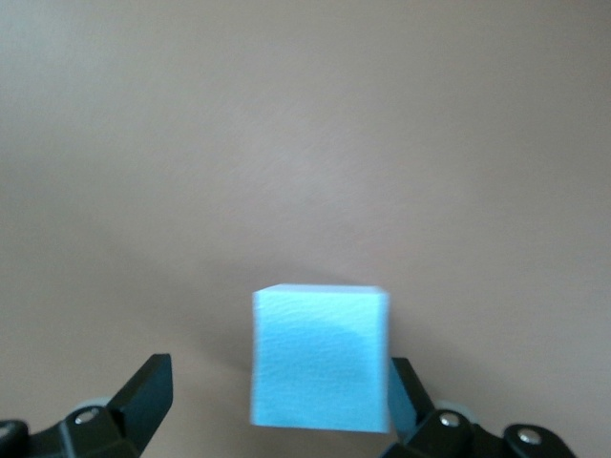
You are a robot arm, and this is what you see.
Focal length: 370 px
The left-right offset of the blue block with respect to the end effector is 0.016 m to the right.
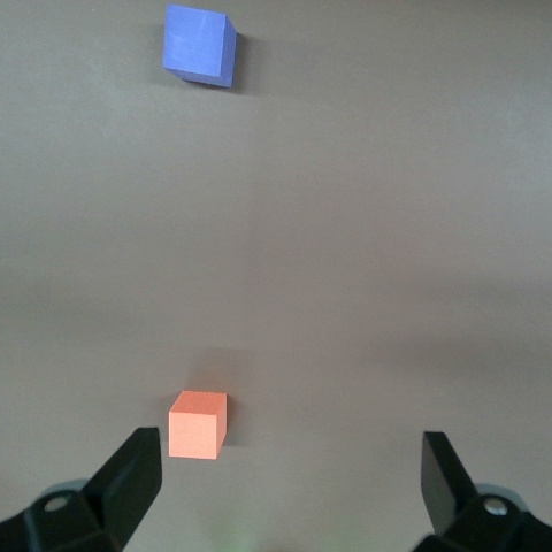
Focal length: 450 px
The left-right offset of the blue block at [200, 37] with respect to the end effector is 0.112 m to the left.
